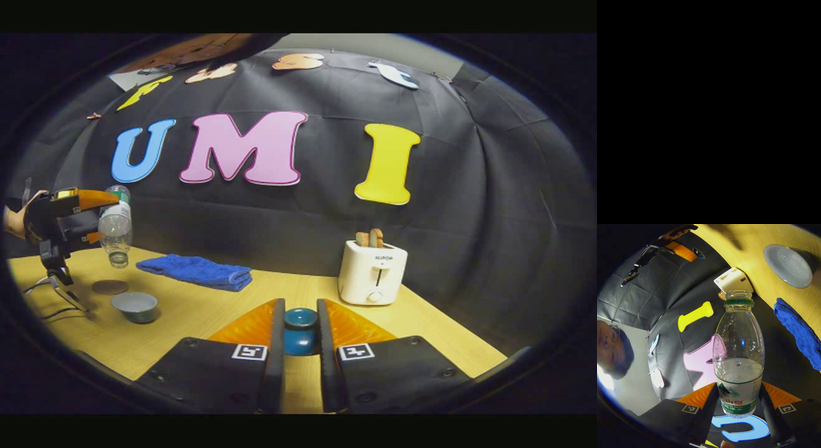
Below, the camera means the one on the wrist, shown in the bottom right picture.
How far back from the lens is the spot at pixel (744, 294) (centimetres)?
The depth is 9.0 centimetres.
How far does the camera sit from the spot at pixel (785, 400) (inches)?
Depth: 2.3 inches.
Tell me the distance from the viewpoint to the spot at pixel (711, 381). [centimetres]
Maybe 42.4 centimetres.
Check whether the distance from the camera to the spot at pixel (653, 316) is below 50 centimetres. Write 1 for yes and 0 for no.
0
